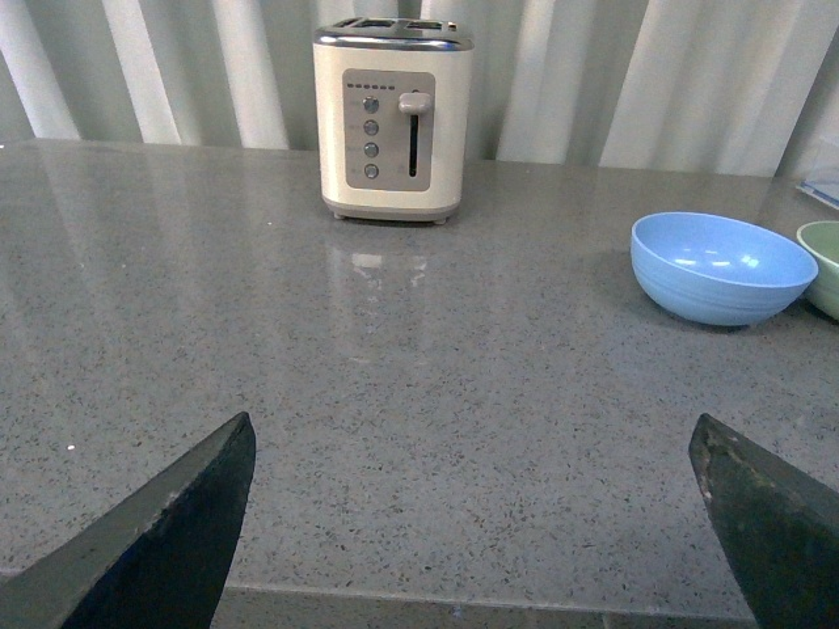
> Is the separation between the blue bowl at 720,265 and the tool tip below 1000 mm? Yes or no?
yes
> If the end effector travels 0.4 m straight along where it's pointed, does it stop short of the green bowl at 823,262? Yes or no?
no
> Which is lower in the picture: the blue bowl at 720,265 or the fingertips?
the fingertips
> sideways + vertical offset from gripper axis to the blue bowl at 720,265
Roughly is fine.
right: 25 cm, down: 11 cm
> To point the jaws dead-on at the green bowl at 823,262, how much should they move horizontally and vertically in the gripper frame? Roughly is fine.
right: 30 cm, down: 9 cm
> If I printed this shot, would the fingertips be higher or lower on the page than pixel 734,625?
higher
